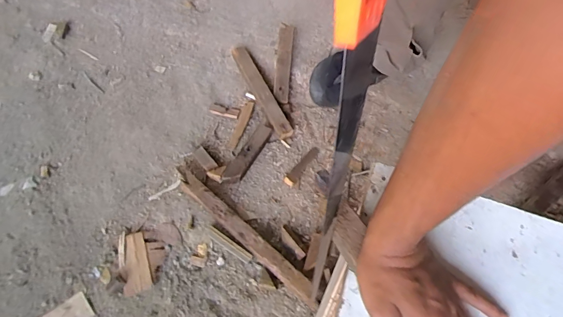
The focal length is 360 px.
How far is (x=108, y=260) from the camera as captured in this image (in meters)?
0.600

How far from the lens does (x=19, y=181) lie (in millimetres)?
648

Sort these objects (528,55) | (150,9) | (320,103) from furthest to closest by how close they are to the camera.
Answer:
(150,9) → (320,103) → (528,55)

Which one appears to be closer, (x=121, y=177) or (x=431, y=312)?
(x=431, y=312)

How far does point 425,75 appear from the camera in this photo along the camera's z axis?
0.790 m

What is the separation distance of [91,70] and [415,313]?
0.772m

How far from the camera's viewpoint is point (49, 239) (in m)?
0.611

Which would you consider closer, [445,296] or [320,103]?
[445,296]

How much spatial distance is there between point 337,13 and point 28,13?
2.974ft

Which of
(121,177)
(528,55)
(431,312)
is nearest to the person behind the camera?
(528,55)

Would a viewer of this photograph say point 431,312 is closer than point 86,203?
Yes

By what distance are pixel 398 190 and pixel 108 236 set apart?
53.5 cm

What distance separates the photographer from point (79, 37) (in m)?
0.819

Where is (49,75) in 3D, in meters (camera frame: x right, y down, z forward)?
(-0.482, -0.173, 0.758)

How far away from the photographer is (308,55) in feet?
2.652

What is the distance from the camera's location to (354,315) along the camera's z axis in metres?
0.334

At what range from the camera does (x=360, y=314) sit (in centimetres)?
33.6

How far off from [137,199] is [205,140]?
0.163 metres

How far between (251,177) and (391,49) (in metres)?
0.370

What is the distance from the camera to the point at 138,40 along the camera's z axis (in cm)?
81.3

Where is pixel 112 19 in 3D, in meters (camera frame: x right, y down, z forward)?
(-0.391, -0.319, 0.840)

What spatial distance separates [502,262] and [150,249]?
503 millimetres

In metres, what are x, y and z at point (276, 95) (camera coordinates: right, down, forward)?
(-0.011, -0.129, 0.748)
